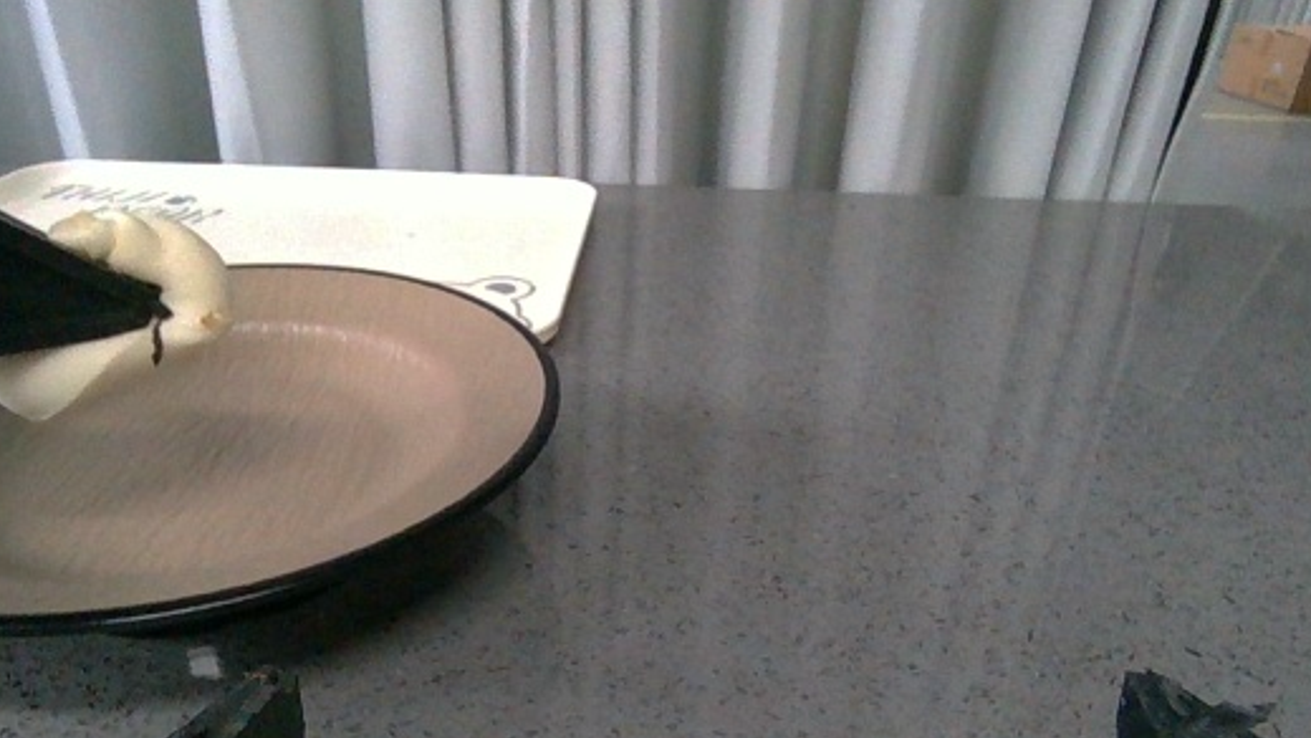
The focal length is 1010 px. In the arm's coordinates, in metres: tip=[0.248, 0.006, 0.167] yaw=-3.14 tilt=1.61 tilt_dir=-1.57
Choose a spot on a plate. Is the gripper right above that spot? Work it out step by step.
Plate: pixel (367, 405)
Spot straight below the gripper: below the picture
Gap right in the picture ~ -0.096 m
Gap up in the picture ~ 0.247 m
Picture right, in the arm's axes = (cos(yaw), sin(yaw)) = (cos(-3.14), sin(-3.14)) = (-1.000, -0.002)
Picture up, in the arm's axes = (-sin(yaw), cos(yaw)) = (0.002, -1.000)
Move = gap right * picture right + gap up * picture up = -0.096 * (-1.000, -0.002) + 0.247 * (0.002, -1.000) = (0.096, -0.247) m
Target = tip + move = (0.248, 0.006) + (0.096, -0.247) = (0.344, -0.241) m
Length of the move = sqrt(0.096**2 + (-0.247)**2) = 0.265 m
Lined up (within 0.02 m)? 0.265 >= 0.02, so no
